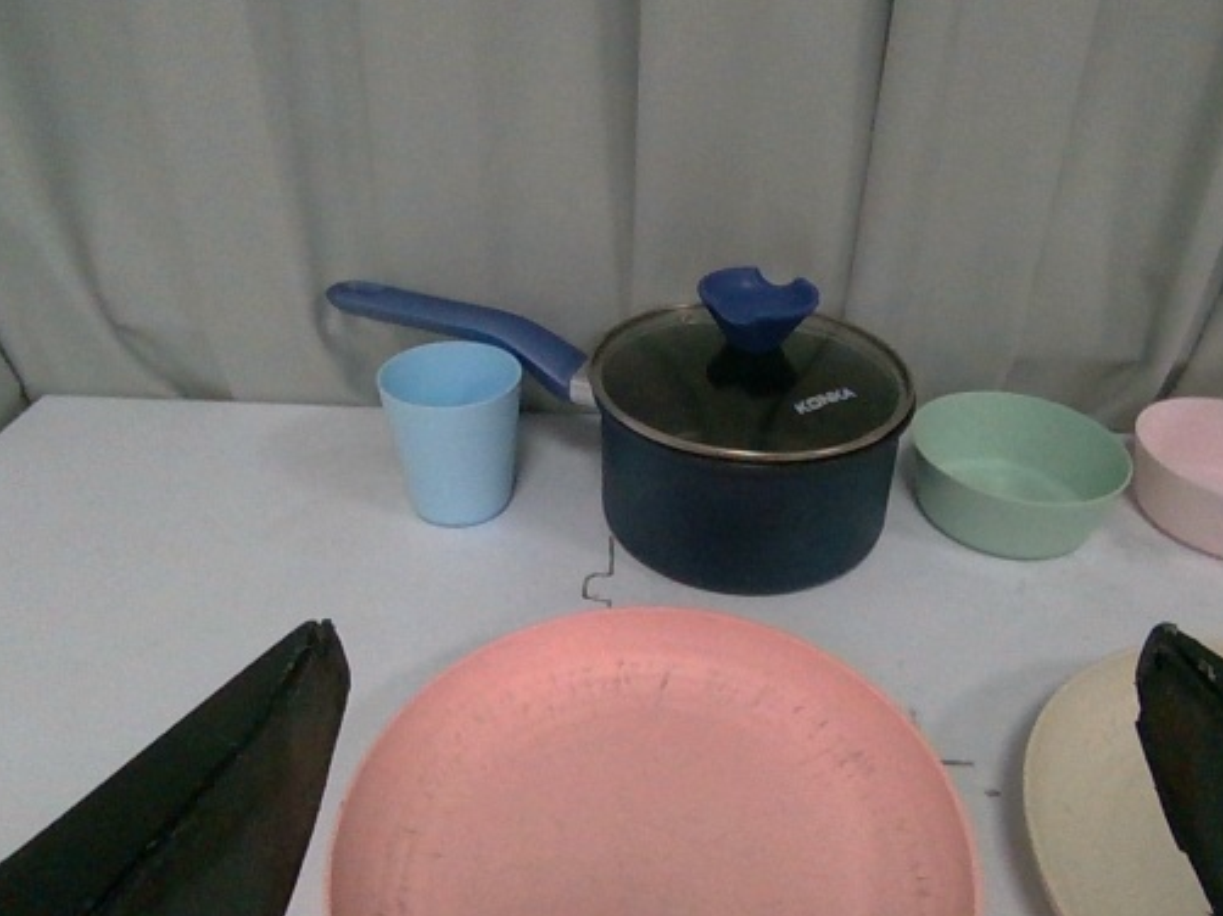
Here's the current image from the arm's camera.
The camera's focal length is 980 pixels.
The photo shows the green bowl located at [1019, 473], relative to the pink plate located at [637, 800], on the right.
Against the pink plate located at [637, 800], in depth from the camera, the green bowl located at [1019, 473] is farther.
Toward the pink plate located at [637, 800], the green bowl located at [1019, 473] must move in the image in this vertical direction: down.
